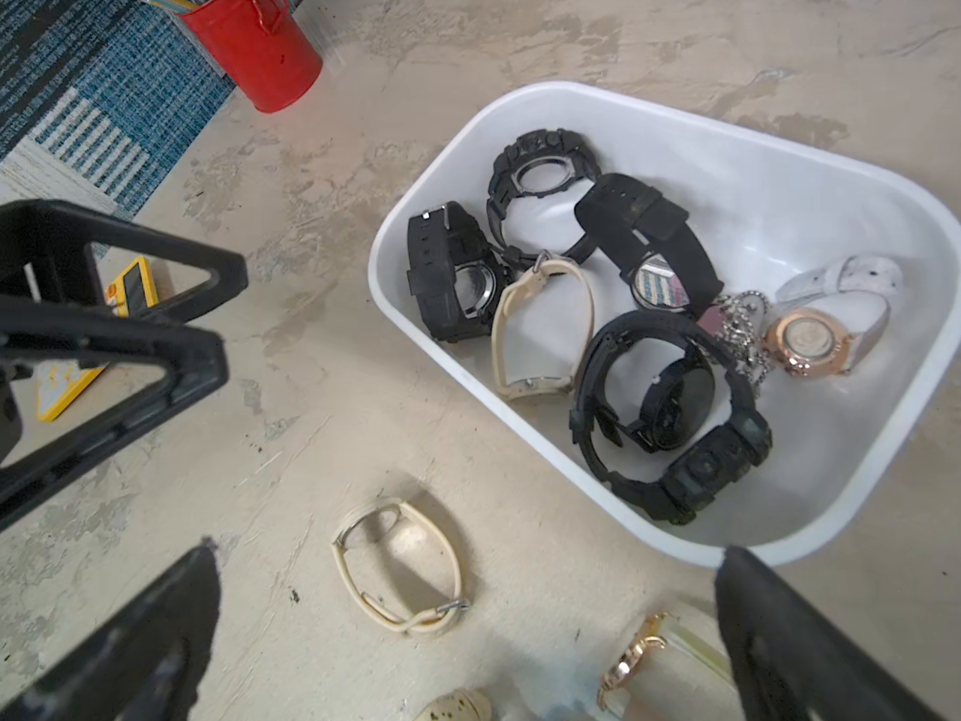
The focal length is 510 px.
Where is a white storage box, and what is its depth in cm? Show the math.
Pixel: (789, 208)
Edges: (478, 113), (893, 456)
Apparent size = sqrt((893 - 478)^2 + (456 - 113)^2) = 538 px
Actual size ≈ 25.6 cm
Distance = focal length * actual size / apparent size = 510 * 25.6 / 538 = 24.3 cm
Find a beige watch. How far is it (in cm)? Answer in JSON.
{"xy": [519, 292], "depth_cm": 28.6}
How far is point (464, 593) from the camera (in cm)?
24.9
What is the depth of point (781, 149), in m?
0.222
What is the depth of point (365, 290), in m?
0.377
